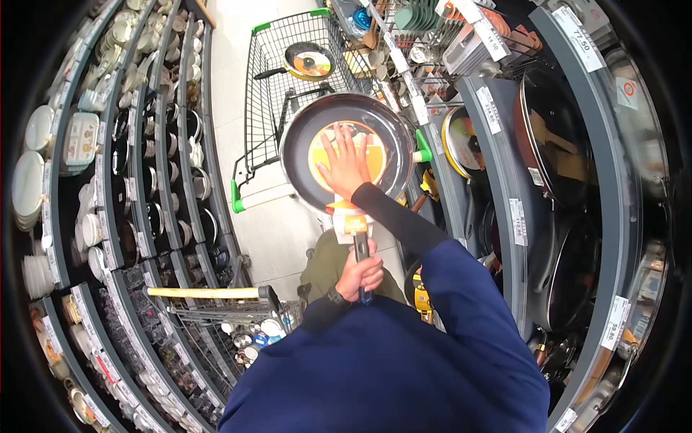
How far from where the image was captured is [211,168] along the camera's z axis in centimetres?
130.6

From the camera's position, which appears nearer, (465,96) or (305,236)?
(465,96)

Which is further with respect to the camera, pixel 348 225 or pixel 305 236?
pixel 305 236

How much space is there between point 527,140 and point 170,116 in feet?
5.633

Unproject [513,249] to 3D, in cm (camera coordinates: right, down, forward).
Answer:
(35.7, 5.3, 39.4)

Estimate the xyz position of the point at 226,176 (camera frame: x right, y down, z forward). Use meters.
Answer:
(-0.912, -0.359, 1.422)

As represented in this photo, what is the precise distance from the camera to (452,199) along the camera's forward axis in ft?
2.126

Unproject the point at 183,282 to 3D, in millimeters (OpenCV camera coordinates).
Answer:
(-815, 276, 825)

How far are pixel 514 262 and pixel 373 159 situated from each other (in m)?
0.409

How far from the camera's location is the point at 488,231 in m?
0.606

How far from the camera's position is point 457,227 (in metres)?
0.654

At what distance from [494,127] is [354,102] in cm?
31.9

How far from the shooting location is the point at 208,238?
1.188m

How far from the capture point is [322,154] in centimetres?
47.8

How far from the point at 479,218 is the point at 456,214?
0.113 meters

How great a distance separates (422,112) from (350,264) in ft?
1.763

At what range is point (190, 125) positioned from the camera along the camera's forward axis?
1132 mm

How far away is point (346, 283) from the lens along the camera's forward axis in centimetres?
41.9

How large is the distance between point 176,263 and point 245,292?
636 mm

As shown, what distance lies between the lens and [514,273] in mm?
399
